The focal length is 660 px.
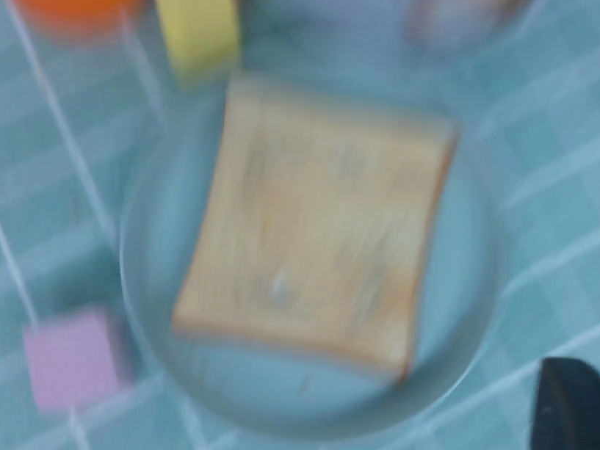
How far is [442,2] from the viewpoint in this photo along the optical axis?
1.184 ft

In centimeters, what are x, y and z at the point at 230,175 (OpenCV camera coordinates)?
(-3.1, -2.2, 30.2)

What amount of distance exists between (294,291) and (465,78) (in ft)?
0.54

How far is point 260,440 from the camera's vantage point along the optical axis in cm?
31.8

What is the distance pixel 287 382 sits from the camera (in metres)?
0.33

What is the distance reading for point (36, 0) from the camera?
0.33 m

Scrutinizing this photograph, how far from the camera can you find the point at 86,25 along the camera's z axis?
35.3 cm

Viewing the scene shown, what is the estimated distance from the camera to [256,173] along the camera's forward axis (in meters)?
0.30

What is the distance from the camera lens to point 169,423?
323 mm

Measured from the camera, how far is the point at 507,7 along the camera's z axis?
1.197 ft

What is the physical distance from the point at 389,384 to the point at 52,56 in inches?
9.76

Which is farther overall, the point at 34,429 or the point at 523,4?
the point at 523,4

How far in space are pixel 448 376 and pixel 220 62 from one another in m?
0.20

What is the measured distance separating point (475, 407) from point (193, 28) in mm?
233

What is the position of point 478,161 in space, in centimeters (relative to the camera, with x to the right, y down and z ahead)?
(9.7, -3.5, 35.7)

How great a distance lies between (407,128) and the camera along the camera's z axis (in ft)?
0.99

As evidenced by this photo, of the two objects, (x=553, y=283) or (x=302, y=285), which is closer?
(x=302, y=285)

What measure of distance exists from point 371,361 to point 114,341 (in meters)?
0.12

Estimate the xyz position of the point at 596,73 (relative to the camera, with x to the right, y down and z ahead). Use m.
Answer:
(0.168, -0.086, 0.368)

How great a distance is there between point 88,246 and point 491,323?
209 millimetres

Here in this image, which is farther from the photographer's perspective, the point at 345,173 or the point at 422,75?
the point at 422,75
